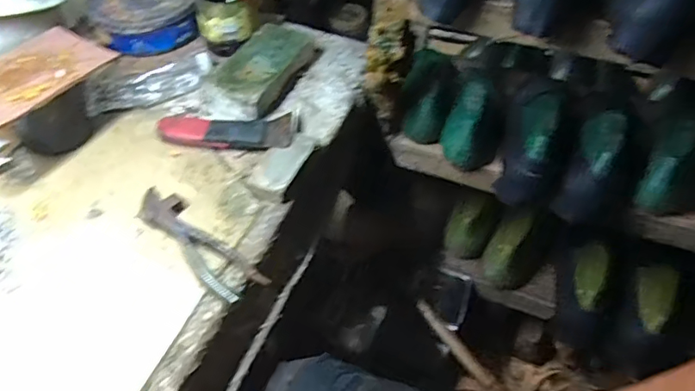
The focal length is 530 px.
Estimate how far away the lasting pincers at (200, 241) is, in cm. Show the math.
Opposite edges: (151, 188), (252, 282)
Actual size ≈ 14.9 cm
Size in pixels = √((252 - 151)² + (282 - 188)²) = 138 px
Depth = focal length · actual size / size in pixels = 530 · 14.9 / 138 = 57.2 cm
